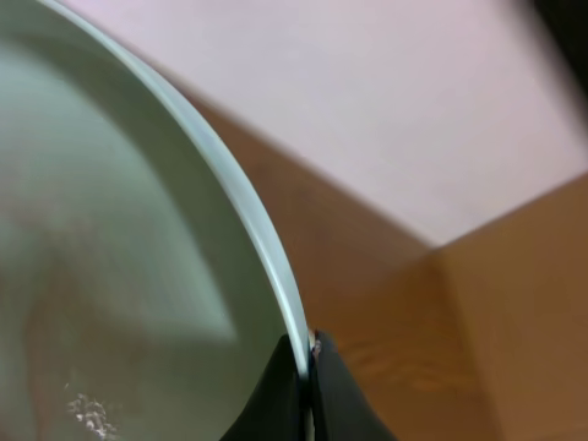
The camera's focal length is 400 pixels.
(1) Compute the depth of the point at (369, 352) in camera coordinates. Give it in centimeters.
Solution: 52.6 centimeters
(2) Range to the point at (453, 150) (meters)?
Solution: 0.696 meters
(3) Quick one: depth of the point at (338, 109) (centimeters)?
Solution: 60.8 centimeters
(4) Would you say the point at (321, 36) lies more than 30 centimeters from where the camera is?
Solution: yes
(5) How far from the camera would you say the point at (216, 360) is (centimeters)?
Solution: 11.6 centimeters
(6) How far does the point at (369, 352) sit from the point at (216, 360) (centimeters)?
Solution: 44.8 centimeters
